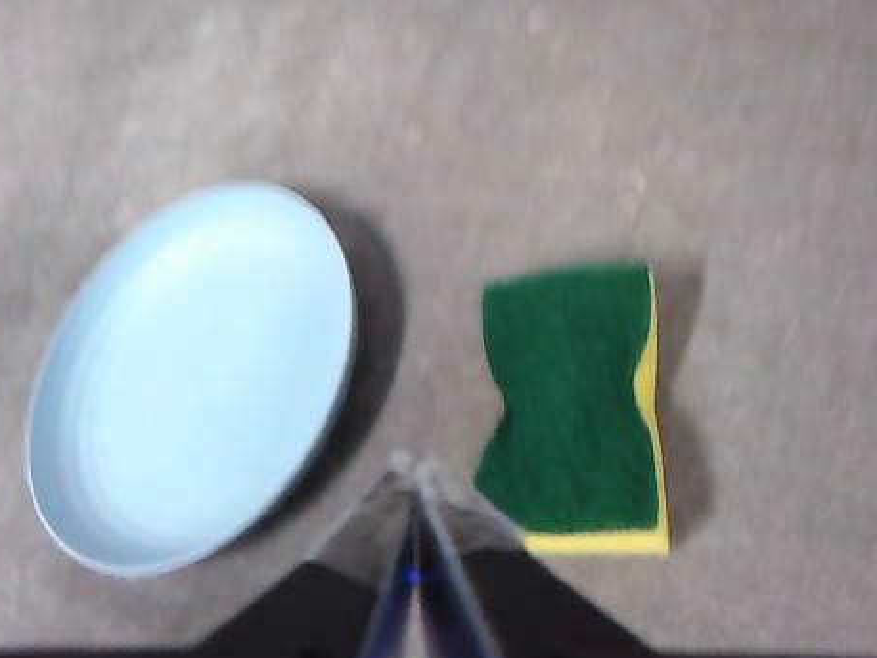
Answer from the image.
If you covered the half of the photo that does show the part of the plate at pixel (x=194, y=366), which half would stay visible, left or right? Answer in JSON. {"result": "right"}
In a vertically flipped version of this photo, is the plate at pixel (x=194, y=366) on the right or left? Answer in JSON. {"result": "left"}
